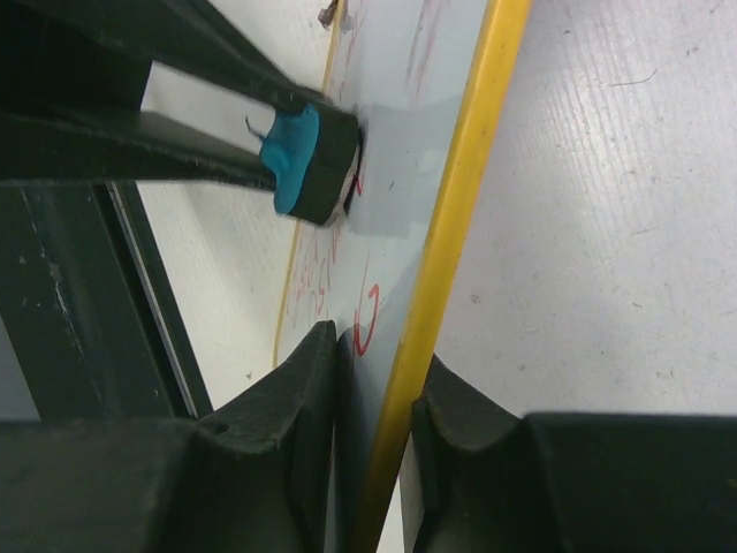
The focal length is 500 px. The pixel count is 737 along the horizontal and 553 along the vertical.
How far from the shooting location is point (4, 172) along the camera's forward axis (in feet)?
0.414

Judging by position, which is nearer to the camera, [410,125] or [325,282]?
[410,125]

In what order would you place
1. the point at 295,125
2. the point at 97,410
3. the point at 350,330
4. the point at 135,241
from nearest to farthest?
1. the point at 350,330
2. the point at 295,125
3. the point at 135,241
4. the point at 97,410

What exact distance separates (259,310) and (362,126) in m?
0.179

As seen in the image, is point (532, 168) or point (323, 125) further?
point (532, 168)

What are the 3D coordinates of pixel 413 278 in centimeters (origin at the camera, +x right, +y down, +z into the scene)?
(0.8, 0.0, 9.0)

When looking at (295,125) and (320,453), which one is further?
(295,125)

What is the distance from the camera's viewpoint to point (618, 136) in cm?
22.8

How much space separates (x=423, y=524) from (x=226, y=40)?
13.0 cm

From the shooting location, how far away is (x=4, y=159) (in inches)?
4.91

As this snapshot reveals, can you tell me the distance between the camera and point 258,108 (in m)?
0.288

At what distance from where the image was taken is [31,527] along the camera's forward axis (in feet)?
0.097

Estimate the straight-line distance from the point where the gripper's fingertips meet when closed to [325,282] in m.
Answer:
0.039

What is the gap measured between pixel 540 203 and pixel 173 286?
23.6 centimetres

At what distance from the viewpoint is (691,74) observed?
21.4 centimetres

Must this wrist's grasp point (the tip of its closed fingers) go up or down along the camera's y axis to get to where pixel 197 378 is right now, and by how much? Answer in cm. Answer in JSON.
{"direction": "down", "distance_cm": 5.2}

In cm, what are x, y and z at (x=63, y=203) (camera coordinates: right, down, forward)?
(-21.3, -5.1, 35.0)

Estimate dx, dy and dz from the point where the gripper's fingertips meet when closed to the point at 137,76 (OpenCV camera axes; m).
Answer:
(-0.074, -0.083, 0.014)

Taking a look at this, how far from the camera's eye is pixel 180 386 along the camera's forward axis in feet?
1.152

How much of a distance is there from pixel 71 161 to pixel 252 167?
0.050 meters

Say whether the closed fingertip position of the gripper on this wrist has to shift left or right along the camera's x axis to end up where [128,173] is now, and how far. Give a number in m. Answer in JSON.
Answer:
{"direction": "left", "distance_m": 0.067}

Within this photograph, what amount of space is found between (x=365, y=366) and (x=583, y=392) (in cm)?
18.7

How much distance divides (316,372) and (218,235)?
230 mm

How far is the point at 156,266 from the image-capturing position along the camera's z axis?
1.106ft

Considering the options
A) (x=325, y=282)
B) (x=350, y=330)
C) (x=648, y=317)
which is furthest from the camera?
(x=648, y=317)

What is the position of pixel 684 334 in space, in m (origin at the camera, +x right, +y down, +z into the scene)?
(0.151, 0.028, 0.235)

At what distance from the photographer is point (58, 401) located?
389 mm
